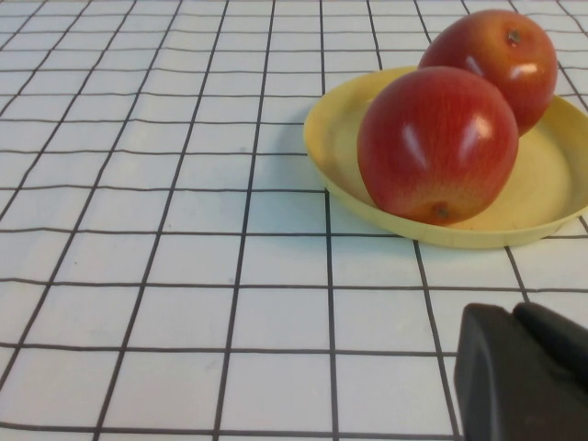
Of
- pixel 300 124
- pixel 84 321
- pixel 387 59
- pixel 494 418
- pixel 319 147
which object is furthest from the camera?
pixel 387 59

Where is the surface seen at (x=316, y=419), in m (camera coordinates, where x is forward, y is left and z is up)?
(0.228, -0.011, -0.078)

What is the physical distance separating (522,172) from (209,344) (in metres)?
0.219

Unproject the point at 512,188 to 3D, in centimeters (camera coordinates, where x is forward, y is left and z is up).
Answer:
(33.3, -13.2, 2.3)

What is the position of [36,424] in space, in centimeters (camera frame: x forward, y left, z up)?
(22.9, 10.4, -8.0)

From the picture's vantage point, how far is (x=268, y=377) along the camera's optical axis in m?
0.243

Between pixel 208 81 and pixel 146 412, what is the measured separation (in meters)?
0.289

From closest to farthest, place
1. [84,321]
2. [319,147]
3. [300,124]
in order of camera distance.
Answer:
[84,321] → [319,147] → [300,124]

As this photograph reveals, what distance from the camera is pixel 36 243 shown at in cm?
31.0

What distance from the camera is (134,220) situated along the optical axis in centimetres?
32.2

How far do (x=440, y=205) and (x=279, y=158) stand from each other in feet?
0.405

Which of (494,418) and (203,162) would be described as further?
(203,162)

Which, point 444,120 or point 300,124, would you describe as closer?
point 444,120

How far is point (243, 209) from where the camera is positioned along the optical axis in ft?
1.076

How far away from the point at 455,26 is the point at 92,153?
242mm

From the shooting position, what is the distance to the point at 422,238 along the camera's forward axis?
0.957 ft

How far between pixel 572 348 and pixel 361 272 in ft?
0.648

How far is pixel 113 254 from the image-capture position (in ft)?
0.990

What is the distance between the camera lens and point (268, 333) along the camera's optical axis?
0.260 meters

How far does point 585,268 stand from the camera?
287 mm

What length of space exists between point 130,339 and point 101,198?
0.367 ft

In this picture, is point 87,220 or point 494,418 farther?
point 87,220

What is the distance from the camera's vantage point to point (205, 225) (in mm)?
318
